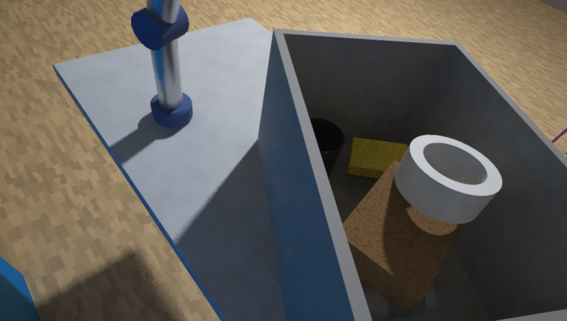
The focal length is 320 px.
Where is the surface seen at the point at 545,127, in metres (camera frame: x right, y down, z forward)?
(1.627, -0.206, 1.998)

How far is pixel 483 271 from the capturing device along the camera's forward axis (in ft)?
1.512

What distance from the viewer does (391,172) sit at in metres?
0.435

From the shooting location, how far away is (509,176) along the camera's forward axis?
1.366 ft

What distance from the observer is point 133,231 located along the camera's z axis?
3.769 ft

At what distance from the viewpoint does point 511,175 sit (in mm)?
414

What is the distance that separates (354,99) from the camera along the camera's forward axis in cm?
55.5

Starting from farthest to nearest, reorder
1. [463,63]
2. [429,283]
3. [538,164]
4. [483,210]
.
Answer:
[463,63] → [483,210] → [538,164] → [429,283]

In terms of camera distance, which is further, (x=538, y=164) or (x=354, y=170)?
(x=354, y=170)

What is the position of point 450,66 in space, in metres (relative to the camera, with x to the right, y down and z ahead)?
(0.267, -0.150, 0.512)

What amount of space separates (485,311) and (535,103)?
7.541ft

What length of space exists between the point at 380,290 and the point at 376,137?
1.095 feet

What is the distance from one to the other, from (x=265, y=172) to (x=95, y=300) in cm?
81.9

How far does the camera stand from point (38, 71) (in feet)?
5.243

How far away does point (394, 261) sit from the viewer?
0.361 metres

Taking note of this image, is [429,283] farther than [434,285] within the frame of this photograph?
No

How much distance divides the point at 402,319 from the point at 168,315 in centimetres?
80.8
